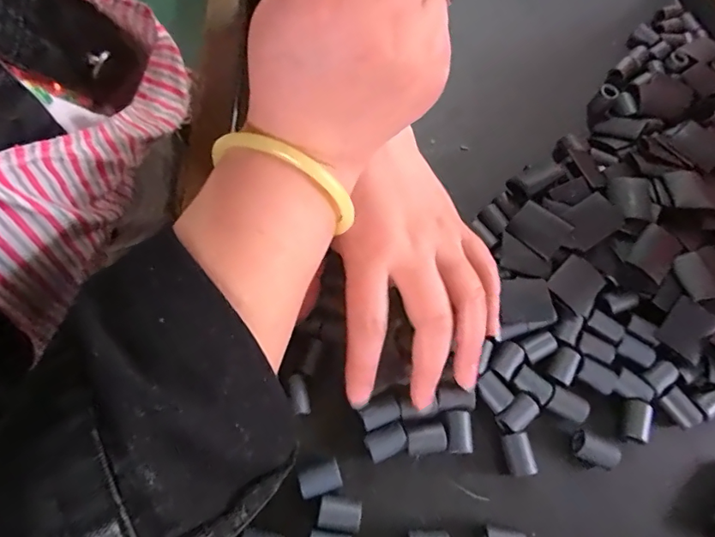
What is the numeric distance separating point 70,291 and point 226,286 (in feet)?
0.41

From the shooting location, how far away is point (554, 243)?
297mm

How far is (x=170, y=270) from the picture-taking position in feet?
0.63

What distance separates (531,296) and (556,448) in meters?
0.08

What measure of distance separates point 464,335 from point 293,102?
5.61 inches

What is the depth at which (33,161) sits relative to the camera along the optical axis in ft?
0.65

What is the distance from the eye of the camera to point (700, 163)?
0.32 metres

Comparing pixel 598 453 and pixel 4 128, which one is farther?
pixel 598 453

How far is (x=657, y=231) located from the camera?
0.965 ft

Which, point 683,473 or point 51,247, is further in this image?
point 683,473

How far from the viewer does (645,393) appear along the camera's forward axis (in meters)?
0.28

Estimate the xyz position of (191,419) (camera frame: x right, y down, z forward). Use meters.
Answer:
(-0.058, 0.052, 0.178)

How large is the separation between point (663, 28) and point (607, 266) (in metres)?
0.25

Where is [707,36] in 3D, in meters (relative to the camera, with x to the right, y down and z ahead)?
(0.295, -0.196, 0.391)

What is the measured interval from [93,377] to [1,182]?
85mm

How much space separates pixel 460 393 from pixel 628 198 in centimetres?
16.5

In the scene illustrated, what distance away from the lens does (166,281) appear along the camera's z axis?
191 mm

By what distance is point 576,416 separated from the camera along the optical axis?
0.892 feet

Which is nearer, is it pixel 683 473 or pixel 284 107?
pixel 284 107

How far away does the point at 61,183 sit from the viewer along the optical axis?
216 millimetres

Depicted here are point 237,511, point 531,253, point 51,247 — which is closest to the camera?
point 237,511

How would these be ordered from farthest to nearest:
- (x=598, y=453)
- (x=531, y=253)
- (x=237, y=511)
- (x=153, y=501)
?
1. (x=531, y=253)
2. (x=598, y=453)
3. (x=237, y=511)
4. (x=153, y=501)

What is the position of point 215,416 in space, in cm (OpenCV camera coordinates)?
(-5.1, 5.2, 18.3)
